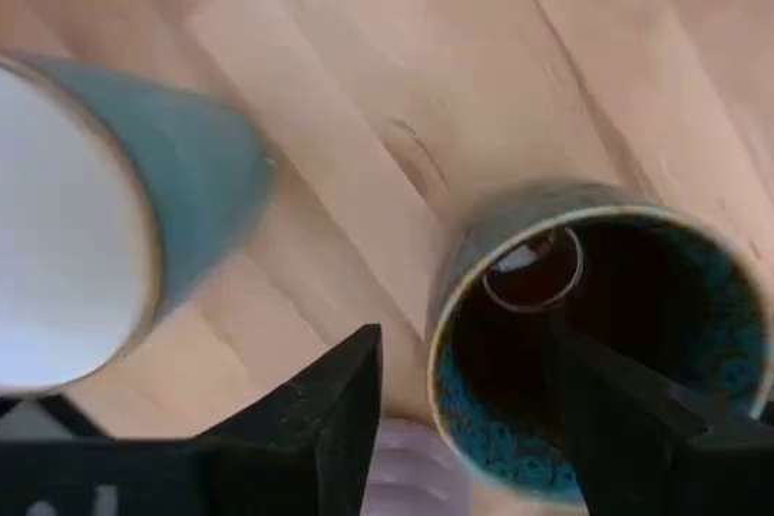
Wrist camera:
**What's the horizontal offset of the dark mug at pixel (657,300) from the tool tip in this view? Use cm.**
Right by 8.1 centimetres

**What forward advance puts the fingertips level with the dark mug at pixel (657,300)? Use cm.**
About 6.8 centimetres

